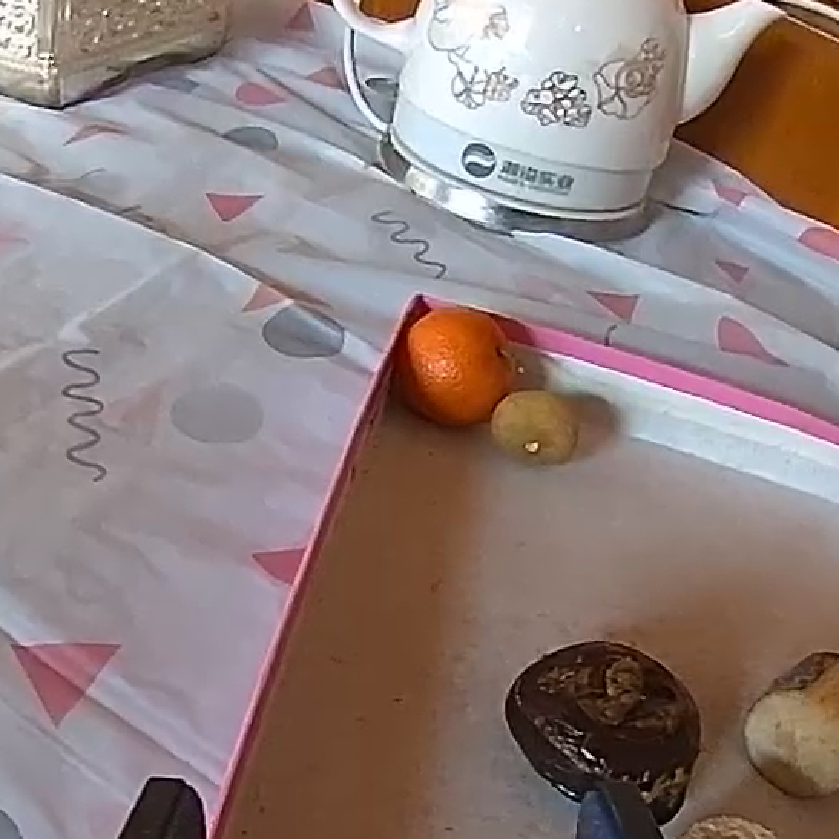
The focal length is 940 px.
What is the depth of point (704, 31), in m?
0.406
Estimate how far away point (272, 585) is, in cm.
25.1
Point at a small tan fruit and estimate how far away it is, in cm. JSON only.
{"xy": [534, 430], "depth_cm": 29.1}
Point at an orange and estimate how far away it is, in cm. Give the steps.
Location: (450, 375)
Endpoints: (454, 309), (454, 425)
Size in the image = 425 − 309 = 116 px
Actual size ≈ 3.8 cm
Distance = focal length × actual size / size in the image = 940 × 3.8 / 116 = 30.8 cm
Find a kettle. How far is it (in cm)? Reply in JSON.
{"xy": [551, 48], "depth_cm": 38.7}
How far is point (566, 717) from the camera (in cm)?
20.7
